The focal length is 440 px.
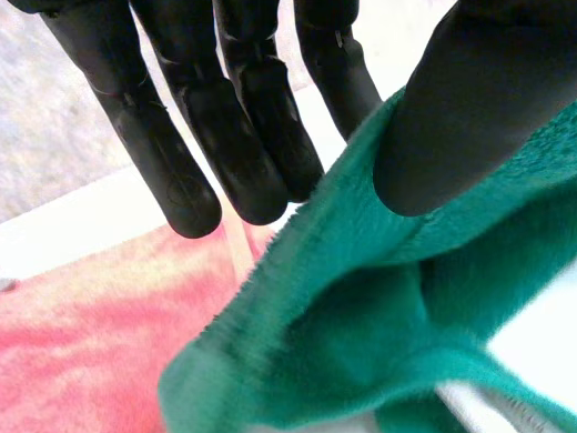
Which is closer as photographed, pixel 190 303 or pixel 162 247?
pixel 190 303

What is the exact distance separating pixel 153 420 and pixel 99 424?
0.029 m

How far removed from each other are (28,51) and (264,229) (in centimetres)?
43.0

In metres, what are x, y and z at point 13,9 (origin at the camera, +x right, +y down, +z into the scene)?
(-0.322, -0.243, 0.532)

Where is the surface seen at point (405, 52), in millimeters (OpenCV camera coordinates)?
(215, -300, 795)

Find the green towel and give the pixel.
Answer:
(397, 325)

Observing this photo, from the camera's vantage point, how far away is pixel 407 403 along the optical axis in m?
0.203

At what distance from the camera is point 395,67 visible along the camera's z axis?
72.1 centimetres

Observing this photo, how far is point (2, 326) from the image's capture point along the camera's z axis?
28.6cm

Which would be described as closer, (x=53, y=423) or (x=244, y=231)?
(x=53, y=423)

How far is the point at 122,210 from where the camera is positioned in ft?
1.668

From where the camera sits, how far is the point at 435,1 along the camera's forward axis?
0.846 m

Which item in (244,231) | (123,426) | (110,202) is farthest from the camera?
(110,202)

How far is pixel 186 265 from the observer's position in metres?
0.316

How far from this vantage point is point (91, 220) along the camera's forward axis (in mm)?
509

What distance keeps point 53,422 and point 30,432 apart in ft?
0.037

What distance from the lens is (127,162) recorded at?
2.128 feet

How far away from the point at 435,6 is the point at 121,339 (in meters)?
0.853
